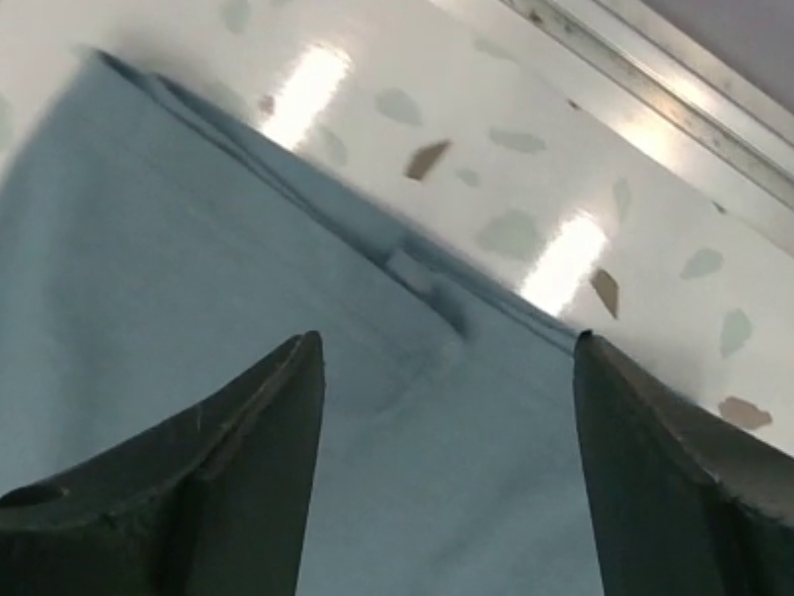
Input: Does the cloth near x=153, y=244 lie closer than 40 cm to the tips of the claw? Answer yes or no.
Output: yes
